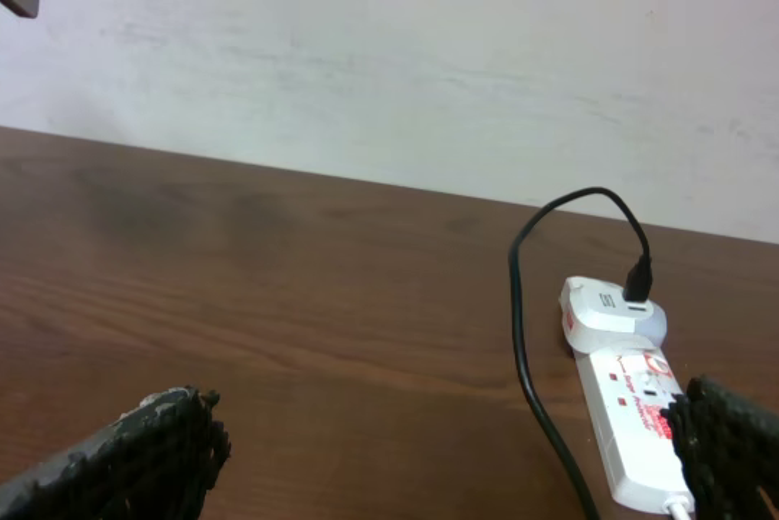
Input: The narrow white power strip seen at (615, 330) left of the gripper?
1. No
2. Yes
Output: 1.
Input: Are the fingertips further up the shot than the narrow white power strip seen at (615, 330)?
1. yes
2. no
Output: 2.
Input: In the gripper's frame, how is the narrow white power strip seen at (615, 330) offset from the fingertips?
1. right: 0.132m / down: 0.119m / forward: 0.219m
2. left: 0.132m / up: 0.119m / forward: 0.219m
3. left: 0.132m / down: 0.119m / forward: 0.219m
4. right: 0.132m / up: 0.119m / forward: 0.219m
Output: 1.
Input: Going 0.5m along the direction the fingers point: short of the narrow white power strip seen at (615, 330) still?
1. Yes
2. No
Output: 2.
